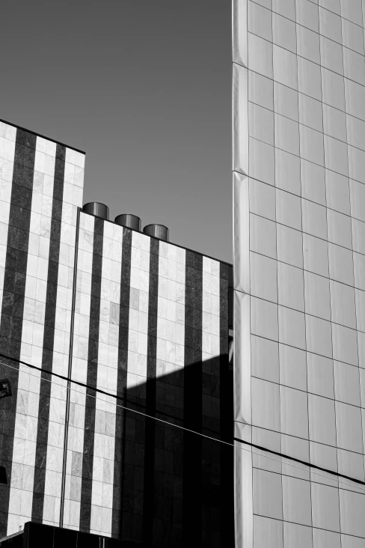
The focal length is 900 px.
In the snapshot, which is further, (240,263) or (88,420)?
(88,420)

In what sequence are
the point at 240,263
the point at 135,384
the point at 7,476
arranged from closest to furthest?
the point at 240,263, the point at 7,476, the point at 135,384

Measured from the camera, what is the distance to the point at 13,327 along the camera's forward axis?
40216 mm

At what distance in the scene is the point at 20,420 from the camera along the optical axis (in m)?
39.2

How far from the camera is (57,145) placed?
44857 millimetres

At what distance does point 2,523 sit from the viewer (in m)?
36.0

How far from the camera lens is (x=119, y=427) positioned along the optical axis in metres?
44.2

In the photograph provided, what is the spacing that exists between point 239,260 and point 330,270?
294 centimetres

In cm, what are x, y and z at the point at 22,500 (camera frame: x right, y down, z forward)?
(-672, 953, 3768)

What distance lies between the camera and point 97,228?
150 ft

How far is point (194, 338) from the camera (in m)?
48.1

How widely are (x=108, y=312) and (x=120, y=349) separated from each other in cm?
196

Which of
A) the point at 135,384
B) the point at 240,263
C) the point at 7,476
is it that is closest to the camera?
the point at 240,263

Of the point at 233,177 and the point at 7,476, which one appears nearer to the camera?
the point at 233,177

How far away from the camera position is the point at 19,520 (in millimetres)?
36928

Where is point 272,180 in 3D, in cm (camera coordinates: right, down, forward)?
(235, -245, 2337)

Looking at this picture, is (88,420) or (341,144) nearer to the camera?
(341,144)

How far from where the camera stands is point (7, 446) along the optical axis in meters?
38.1

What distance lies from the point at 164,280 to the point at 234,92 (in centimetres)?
2490

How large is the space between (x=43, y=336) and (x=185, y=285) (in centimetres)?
1027

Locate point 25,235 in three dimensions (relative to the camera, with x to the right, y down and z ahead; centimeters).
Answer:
(-737, -181, 4210)

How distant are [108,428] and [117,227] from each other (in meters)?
10.5

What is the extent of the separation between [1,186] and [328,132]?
2126 cm
